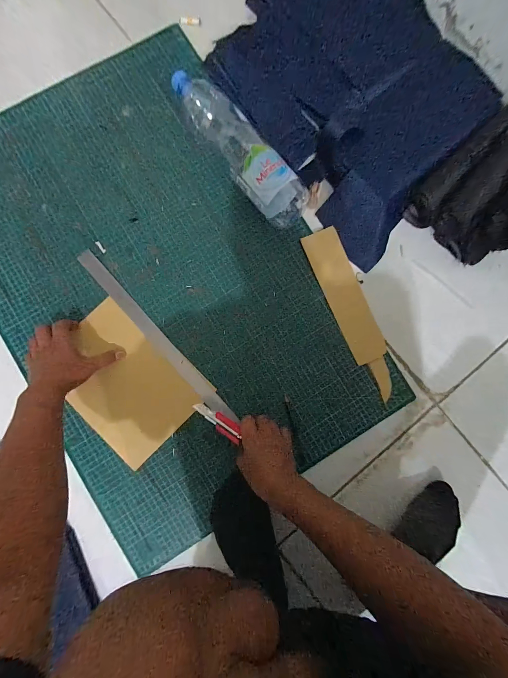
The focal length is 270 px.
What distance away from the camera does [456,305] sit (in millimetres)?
509

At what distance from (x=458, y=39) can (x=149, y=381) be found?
2.984ft

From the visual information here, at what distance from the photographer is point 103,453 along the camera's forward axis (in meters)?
0.487

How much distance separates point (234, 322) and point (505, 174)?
536mm

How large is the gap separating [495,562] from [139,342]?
0.741 m

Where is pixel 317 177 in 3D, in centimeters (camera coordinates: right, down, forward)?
(12.6, -31.8, 53.0)

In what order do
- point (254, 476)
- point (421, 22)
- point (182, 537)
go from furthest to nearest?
1. point (421, 22)
2. point (182, 537)
3. point (254, 476)

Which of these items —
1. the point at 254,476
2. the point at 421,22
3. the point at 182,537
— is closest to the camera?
the point at 254,476

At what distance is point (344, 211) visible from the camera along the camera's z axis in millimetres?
524

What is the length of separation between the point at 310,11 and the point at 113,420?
84.4 centimetres

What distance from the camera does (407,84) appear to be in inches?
20.50

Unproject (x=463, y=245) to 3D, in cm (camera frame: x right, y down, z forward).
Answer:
(38.9, -17.4, 49.9)

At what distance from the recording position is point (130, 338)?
50.1 cm

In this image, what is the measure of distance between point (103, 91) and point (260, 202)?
407 mm

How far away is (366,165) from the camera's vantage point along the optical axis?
1.657 ft

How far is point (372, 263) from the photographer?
0.528m

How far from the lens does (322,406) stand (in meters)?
0.503

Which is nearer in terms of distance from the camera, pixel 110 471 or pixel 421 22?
pixel 110 471

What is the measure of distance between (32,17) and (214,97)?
44.3cm

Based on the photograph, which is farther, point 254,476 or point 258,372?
point 258,372

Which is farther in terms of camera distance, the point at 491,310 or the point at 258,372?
the point at 491,310

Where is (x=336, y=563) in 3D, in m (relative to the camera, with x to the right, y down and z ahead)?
(0.099, 0.271, 0.323)

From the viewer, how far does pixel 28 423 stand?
353 mm
